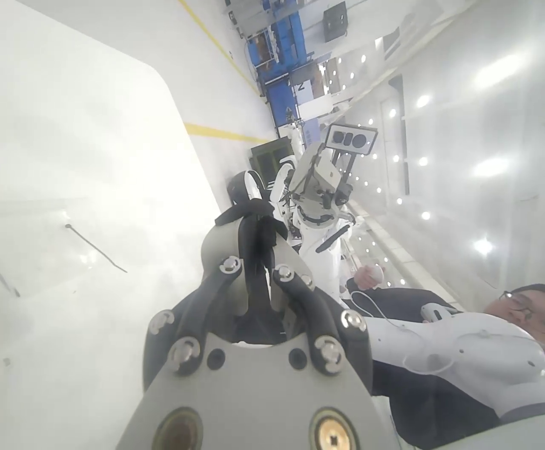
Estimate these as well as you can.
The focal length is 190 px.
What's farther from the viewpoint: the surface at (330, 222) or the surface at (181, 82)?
the surface at (181, 82)
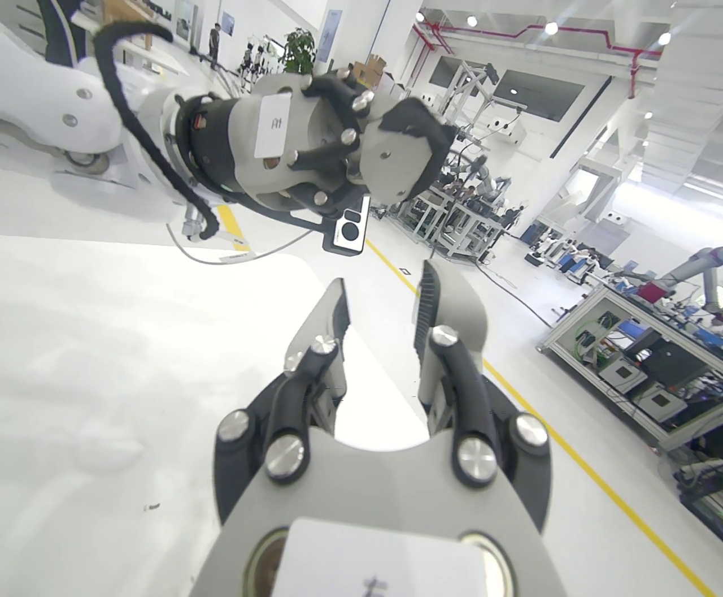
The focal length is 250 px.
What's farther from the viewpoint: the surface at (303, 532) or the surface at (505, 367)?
the surface at (505, 367)
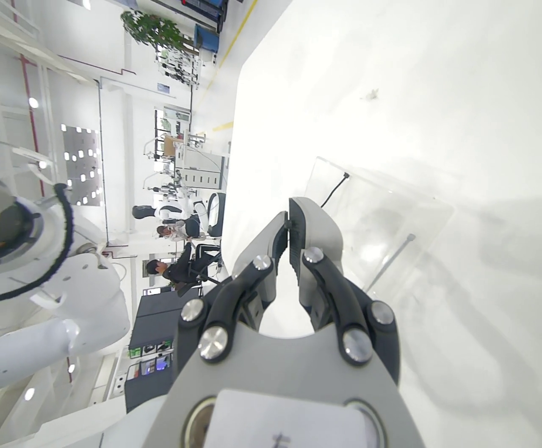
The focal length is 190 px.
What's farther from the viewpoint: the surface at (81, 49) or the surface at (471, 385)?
the surface at (81, 49)
